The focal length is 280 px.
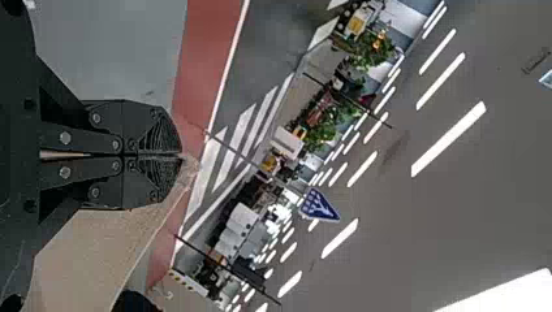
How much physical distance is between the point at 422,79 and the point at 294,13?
14.549ft

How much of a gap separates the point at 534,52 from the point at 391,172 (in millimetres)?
2617

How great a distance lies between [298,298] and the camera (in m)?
5.708

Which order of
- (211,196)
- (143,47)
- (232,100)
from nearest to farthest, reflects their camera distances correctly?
1. (143,47)
2. (232,100)
3. (211,196)

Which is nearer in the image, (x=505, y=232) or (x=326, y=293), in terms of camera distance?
(x=505, y=232)

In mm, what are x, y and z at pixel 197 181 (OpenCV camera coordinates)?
(-1314, 441, 4698)

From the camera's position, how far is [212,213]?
24.796 feet

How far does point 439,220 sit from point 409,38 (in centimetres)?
1358.6

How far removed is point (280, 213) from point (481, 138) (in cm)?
1259.3

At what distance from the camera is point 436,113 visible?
4655mm

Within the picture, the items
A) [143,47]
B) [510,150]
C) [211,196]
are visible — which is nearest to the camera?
[143,47]

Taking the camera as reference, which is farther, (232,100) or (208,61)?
(232,100)

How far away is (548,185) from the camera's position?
6.025 ft

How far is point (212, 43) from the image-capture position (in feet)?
8.521

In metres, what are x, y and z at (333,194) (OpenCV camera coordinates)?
(1.820, 1.245, 8.894)

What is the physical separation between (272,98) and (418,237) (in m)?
4.120

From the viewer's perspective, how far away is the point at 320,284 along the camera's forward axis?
5.020m

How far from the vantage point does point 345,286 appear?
399.4 cm

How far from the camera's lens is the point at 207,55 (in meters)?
2.625

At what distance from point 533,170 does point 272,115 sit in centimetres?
553.0

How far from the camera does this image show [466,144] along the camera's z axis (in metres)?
3.144

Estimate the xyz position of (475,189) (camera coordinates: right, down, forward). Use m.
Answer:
(1.796, 0.309, 2.514)

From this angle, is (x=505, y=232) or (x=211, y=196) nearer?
(x=505, y=232)
